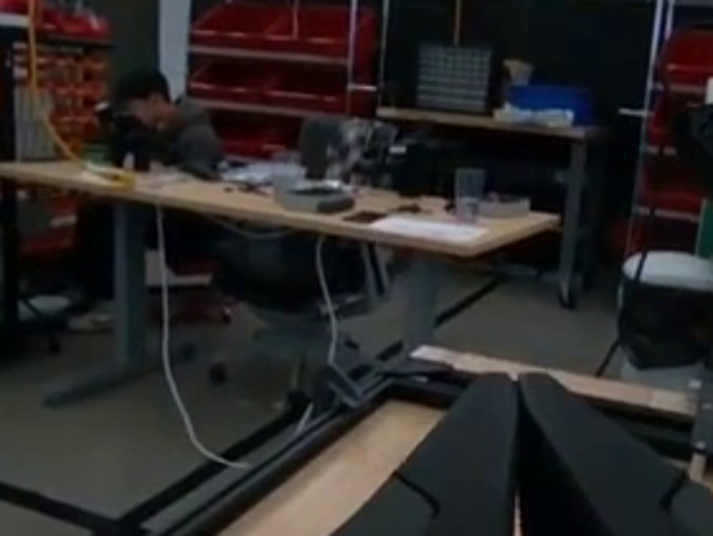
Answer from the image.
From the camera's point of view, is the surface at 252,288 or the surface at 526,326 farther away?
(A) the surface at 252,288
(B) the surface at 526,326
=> B
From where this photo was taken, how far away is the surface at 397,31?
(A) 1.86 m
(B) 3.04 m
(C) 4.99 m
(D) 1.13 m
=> C
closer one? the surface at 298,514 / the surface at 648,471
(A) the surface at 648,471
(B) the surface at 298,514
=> A
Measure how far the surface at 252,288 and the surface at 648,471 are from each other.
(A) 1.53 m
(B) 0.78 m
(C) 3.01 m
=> C
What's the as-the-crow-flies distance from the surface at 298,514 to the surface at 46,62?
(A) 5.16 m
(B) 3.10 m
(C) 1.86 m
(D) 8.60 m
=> B
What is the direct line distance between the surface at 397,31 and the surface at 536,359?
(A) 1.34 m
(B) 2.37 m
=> B
